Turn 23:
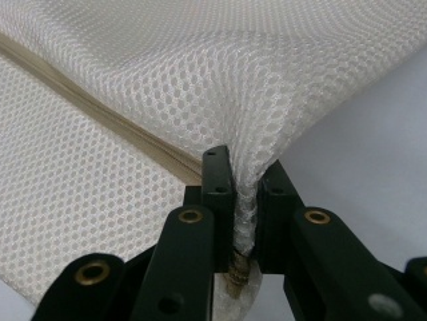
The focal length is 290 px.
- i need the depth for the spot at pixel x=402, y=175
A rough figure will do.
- 15 centimetres.
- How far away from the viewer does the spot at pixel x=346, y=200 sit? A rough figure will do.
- 15 centimetres.
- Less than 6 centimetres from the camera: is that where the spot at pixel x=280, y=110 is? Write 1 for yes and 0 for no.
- 0
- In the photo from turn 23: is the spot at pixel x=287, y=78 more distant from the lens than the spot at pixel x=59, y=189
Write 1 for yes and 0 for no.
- 0
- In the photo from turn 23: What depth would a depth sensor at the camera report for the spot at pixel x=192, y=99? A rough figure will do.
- 12 centimetres.
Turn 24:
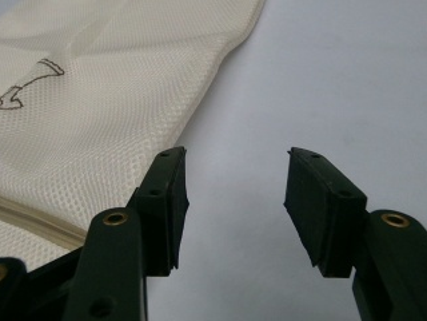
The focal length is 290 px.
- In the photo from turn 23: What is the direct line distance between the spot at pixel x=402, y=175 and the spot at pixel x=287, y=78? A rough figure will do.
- 10 centimetres.
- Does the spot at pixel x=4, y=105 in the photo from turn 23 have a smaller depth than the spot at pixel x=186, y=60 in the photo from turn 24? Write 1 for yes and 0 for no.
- 1
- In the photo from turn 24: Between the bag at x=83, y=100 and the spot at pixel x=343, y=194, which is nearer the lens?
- The spot at pixel x=343, y=194.
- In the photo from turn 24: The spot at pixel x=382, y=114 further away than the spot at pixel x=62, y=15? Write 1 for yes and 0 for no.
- 0
